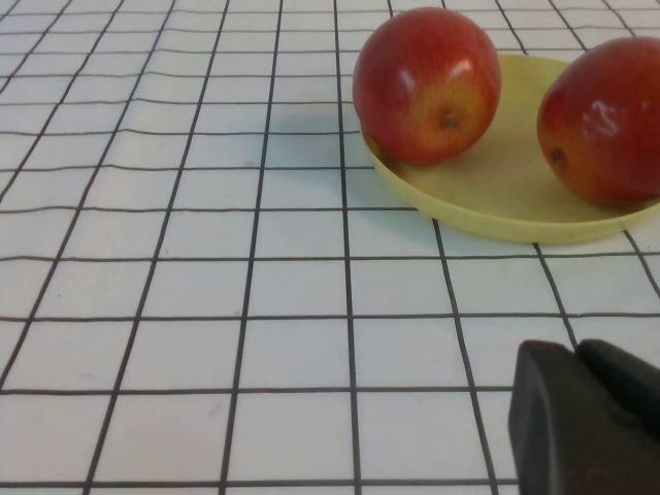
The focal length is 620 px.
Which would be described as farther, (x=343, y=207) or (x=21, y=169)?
(x=21, y=169)

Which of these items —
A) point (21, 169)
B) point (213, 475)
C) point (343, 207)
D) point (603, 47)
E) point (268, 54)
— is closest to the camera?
point (213, 475)

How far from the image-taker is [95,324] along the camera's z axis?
28.7 cm

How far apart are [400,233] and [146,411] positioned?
155mm

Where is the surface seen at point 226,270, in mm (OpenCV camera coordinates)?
(-50, 7, 311)

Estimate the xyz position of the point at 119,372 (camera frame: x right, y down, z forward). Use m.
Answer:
(-0.088, 0.050, 0.266)

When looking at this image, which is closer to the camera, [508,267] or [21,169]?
[508,267]

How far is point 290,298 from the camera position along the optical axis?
296 millimetres

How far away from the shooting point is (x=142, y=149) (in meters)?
0.396

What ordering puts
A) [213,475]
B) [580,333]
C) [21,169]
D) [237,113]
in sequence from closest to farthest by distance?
[213,475] < [580,333] < [21,169] < [237,113]

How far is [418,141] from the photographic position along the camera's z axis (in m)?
0.334

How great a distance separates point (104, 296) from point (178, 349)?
5.3cm

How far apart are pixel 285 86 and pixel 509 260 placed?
227 mm

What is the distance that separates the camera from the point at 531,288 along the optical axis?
297mm

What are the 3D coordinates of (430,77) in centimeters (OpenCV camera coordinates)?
(5.3, -9.0, 31.4)

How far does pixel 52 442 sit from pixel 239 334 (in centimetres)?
8.5

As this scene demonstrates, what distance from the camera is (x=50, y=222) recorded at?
34.3 cm

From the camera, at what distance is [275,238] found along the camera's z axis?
328 mm

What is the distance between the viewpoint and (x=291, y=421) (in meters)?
0.246

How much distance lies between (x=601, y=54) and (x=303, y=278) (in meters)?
0.178

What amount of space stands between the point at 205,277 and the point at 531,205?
0.586 feet

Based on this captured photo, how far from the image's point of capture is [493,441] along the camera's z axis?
0.779ft
